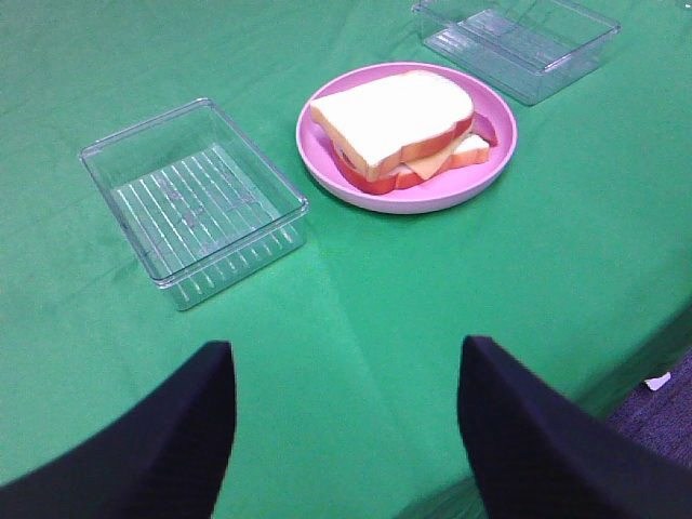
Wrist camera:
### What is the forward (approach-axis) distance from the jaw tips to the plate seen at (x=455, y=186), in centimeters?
37.9 centimeters

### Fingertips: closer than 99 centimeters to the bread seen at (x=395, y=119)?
yes

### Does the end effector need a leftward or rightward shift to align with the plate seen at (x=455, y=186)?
right

